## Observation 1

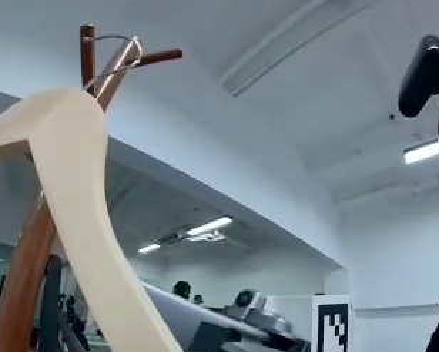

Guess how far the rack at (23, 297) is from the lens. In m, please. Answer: 0.11 meters
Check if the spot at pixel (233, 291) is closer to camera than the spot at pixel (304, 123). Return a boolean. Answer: false
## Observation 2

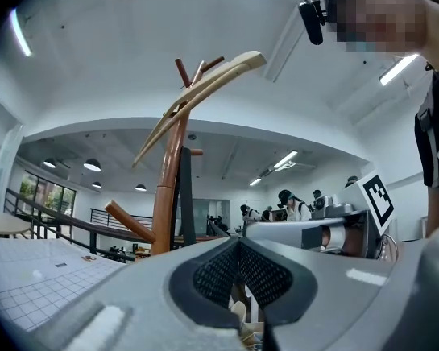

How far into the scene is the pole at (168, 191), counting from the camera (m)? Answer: 0.21 meters
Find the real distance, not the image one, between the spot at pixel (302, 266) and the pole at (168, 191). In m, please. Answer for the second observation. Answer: 0.21 meters
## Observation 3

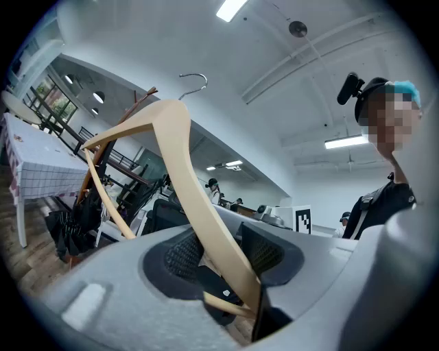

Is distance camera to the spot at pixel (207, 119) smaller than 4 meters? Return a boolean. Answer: true
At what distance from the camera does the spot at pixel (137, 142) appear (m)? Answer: 5.02 meters
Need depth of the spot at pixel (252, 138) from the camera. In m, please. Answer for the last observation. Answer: 2.15 meters
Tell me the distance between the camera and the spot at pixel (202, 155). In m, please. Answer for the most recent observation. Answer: 5.69 meters
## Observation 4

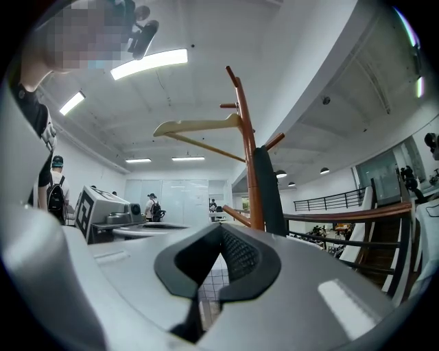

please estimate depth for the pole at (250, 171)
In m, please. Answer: 0.24 meters
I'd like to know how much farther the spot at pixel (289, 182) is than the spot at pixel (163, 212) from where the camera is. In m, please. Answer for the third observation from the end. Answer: 4.49 meters
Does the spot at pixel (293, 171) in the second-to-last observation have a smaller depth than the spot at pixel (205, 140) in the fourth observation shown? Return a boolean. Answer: true
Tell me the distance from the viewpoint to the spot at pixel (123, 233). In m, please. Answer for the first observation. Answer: 4.86 meters
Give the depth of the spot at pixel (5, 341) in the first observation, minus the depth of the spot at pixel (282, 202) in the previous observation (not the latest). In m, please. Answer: -2.88 meters
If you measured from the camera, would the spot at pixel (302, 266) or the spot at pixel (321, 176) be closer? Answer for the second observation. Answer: the spot at pixel (302, 266)
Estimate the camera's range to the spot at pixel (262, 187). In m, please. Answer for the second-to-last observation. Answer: 4.04 meters
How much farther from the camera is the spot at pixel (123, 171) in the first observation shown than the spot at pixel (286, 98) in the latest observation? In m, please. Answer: 2.33 meters
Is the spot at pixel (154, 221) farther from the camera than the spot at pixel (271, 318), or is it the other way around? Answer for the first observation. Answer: the spot at pixel (154, 221)
